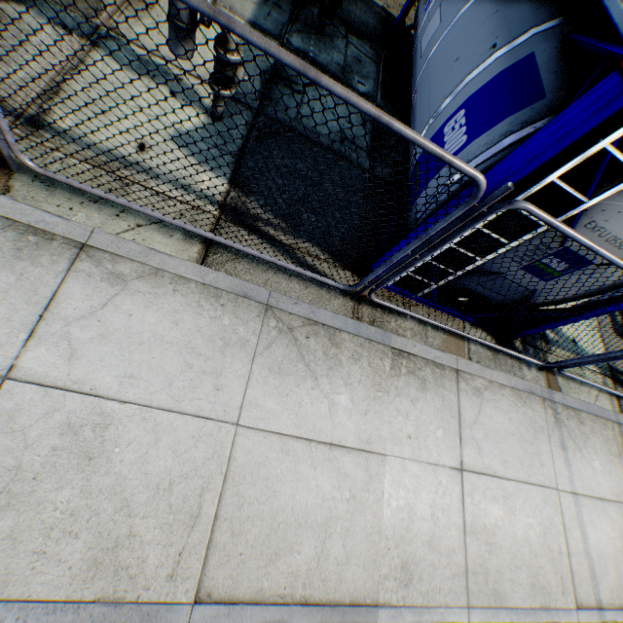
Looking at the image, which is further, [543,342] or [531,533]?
[543,342]

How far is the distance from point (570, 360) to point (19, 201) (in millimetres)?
7232

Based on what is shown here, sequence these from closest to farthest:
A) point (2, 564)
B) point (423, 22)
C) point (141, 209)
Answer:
point (2, 564) → point (141, 209) → point (423, 22)

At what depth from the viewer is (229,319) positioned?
3359 millimetres

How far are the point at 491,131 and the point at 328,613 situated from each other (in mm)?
4778

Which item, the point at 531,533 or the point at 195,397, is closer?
the point at 195,397

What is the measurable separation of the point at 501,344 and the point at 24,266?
6.24 metres

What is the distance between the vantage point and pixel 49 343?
2.64 meters

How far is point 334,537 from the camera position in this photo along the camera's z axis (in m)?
3.06

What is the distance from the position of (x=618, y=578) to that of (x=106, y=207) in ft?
27.1

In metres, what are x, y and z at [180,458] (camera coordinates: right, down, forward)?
(-1.16, 1.30, 2.75)

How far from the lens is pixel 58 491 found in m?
2.36

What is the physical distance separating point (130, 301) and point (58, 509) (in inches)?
68.0

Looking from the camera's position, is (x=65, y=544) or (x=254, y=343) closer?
(x=65, y=544)

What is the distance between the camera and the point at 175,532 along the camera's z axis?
2.56m

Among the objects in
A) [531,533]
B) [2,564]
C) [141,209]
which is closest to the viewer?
[2,564]

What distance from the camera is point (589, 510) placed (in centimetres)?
469

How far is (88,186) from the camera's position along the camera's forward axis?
9.93 feet

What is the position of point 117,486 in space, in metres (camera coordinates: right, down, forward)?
(-1.56, 1.41, 2.51)

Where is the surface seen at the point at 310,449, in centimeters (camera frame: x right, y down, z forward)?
(-2, 144, 325)

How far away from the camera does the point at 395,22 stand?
7070mm

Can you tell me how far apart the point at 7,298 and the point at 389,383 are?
3932mm

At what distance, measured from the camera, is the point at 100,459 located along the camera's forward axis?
2.52 meters
